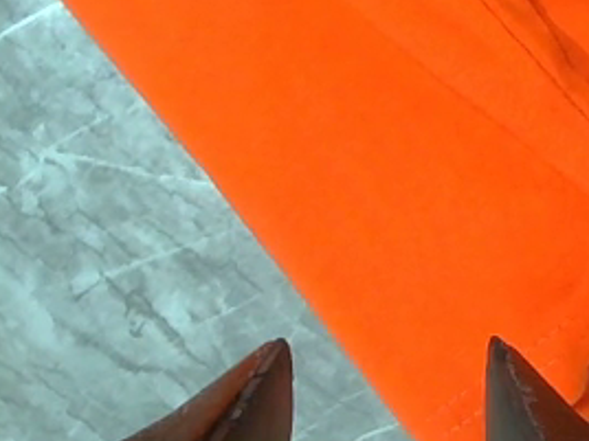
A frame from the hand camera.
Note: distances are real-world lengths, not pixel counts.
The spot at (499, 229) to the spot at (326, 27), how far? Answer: Roughly 0.066m in a straight line.
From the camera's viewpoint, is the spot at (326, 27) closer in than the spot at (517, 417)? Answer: no
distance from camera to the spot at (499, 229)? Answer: Roughly 0.205m from the viewpoint.
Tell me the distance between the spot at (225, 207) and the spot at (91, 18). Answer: Around 0.060m.
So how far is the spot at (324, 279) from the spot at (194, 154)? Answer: Straight line: 0.047m.
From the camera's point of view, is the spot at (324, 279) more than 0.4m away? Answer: no
